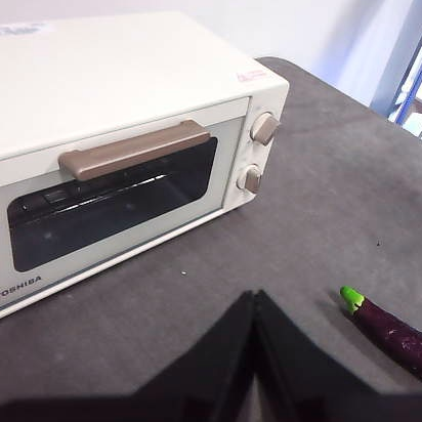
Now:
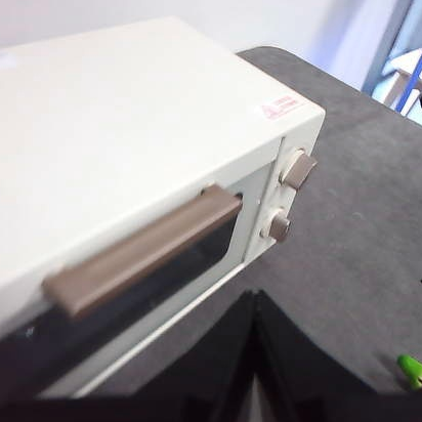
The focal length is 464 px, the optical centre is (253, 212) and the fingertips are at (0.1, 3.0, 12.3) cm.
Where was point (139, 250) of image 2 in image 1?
[130, 148]
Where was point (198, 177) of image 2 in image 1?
[177, 110]
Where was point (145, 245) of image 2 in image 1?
[135, 146]
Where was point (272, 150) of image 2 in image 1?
[242, 105]
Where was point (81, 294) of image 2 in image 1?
[85, 164]
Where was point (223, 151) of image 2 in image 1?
[200, 97]
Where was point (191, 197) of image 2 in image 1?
[172, 124]
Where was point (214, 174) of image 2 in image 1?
[191, 112]
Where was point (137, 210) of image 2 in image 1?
[131, 122]
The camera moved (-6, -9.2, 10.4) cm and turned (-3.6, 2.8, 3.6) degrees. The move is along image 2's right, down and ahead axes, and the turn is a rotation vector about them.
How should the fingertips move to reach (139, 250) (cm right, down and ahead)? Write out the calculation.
Same point in image 1: (130, 148)
Lens distortion: small
Corrected for the turn = (130, 148) rotated by (3.6, -2.8, -3.6) degrees = (99, 126)
Parallax in y = 126 − 250 = -124 px
Pixels from centre = 126 − 212 = -86 px
Depth = (focal length × move down − pixels from centre × move ahead) / parallax = (464 × (-9.2) − (-86) × 10.4) / (-124) = (-4268.8 − (-894.4)) / (-124) = -3374.4 / (-124) = 27.2 cm
Right of the camera = (x − centre x) × depth / focal length = (139 − 253) × 27.2 / 464 = -6.7 cm
Down from the camera = (y − centre y) × depth / focal length = (250 − 212) × 27.2 / 464 = 2.2 cm
From the fingertips = (right, down, depth) − fingertips = (-6.7, 2.2, 27.2) − (0.1, 3.0, 12.3) = (-6.8, -0.8, 14.9) cm
Between the fingers? no
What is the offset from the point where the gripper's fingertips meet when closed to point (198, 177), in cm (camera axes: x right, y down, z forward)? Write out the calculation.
Same point in image 1: (177, 110)
Lens distortion: small
Corrected for the turn = (177, 110) rotated by (3.6, -2.8, -3.6) degrees = (145, 84)
Parallax in y = 84 − 177 = -93 px
Pixels from centre = 84 − 212 = -128 px
Depth = (focal length × move down − pixels from centre × move ahead) / parallax = (464 × (-9.2) − (-128) × 10.4) / (-93) = (-4268.8 − (-1331.2)) / (-93) = -2937.6 / (-93) = 31.6 cm
Right of the camera = (x − centre x) × depth / focal length = (198 − 253) × 31.6 / 464 = -3.7 cm
Down from the camera = (y − centre y) × depth / focal length = (177 − 212) × 31.6 / 464 = -2.4 cm
From the fingertips = (right, down, depth) − fingertips = (-3.7, -2.4, 31.6) − (0.1, 3.0, 12.3) = (-3.8, -5.4, 19.3) cm
Between the fingers? no
